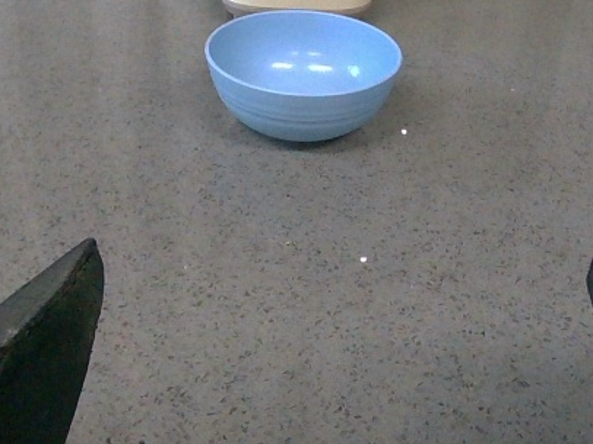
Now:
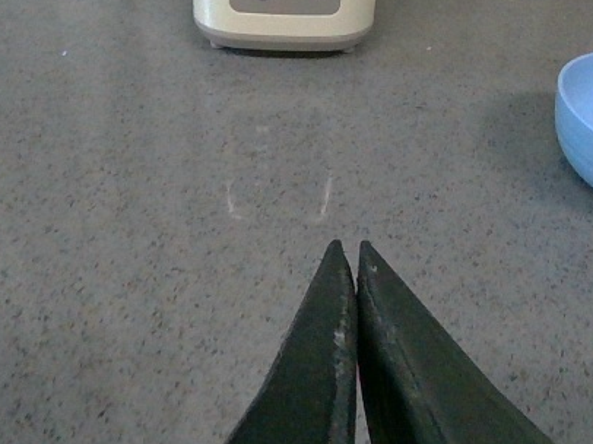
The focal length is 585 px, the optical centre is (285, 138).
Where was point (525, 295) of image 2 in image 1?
[488, 183]
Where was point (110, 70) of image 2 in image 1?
[150, 37]
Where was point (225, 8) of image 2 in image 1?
out of view
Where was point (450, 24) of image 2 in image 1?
[437, 9]
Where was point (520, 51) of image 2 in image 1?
[496, 29]
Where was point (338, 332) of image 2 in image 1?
on the gripper
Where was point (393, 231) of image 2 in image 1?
[386, 143]
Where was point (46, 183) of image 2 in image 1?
[106, 110]
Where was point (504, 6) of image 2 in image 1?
out of view
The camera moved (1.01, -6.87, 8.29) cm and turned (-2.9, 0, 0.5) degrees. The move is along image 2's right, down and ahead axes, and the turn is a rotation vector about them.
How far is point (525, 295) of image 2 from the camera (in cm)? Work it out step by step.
Match in image 1: (488, 183)
Lens distortion: small
Without the rotation = (488, 183) rotated by (2.9, 0, -0.5) degrees = (488, 152)
Parallax in y = 152 − 295 = -143 px
Pixels from centre = 152 − 138 = 14 px
Depth = (focal length × move down − pixels from centre × move ahead) / parallax = (585 × (-6.87) − 14 × 8.29) / (-143) = (-4018.95 − 116.06) / (-143) = -4135.01 / (-143) = 28.9 cm
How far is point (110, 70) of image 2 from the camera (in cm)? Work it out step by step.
Match in image 1: (150, 37)
Lens distortion: small
Without the rotation = (150, 37) rotated by (2.9, 0, -0.5) degrees = (148, 7)
Parallax in y = 7 − 70 = -63 px
Pixels from centre = 7 − 138 = -131 px
Depth = (focal length × move down − pixels from centre × move ahead) / parallax = (585 × (-6.87) − (-131) × 8.29) / (-63) = (-4018.95 − (-1085.99)) / (-63) = -2932.96 / (-63) = 46.6 cm
